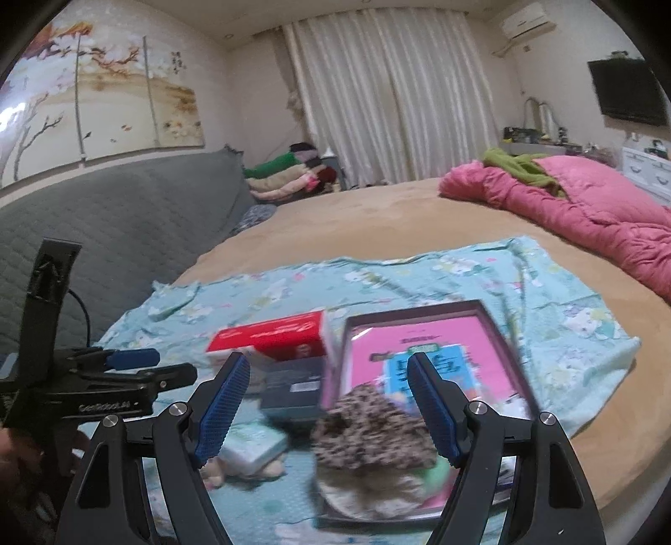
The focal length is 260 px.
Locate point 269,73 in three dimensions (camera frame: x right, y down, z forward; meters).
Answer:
(-0.702, -2.439, 2.141)

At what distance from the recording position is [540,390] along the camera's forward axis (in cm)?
21.1

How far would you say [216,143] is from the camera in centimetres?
184.0

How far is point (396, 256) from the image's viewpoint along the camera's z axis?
2.127 ft

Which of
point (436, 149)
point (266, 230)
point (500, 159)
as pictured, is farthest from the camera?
point (436, 149)

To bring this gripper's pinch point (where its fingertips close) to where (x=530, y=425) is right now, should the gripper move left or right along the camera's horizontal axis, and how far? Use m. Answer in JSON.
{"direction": "right", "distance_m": 0.069}

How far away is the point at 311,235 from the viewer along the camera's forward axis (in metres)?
0.965

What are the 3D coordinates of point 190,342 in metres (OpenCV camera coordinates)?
(-0.303, 0.119, 0.493)

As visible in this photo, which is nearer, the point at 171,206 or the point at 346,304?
the point at 346,304

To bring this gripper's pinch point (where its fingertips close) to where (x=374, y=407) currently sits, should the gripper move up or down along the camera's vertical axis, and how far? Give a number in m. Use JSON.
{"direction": "down", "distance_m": 0.070}

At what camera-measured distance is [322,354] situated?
1.025 feet

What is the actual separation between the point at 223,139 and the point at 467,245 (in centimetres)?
226.5

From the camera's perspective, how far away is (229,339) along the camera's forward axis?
347mm

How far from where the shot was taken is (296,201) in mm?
1933

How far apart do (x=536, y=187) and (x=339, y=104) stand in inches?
92.77

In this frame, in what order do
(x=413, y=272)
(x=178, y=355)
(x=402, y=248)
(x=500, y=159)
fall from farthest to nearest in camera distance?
(x=500, y=159) → (x=402, y=248) → (x=413, y=272) → (x=178, y=355)

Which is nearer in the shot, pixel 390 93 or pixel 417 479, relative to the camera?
pixel 417 479

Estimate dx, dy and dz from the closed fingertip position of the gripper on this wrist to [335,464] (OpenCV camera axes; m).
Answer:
(0.002, 0.103, 0.039)

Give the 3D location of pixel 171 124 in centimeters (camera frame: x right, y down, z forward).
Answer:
(-106.0, -108.1, 122.8)

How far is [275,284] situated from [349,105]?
2.563 meters

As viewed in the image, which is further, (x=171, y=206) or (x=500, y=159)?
(x=171, y=206)

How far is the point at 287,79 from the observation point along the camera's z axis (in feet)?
7.170

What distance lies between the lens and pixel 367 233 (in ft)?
2.794

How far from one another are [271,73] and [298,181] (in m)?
1.690

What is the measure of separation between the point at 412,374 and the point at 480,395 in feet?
0.725

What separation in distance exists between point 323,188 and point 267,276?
1.476 metres

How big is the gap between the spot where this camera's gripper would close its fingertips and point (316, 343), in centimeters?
18.4
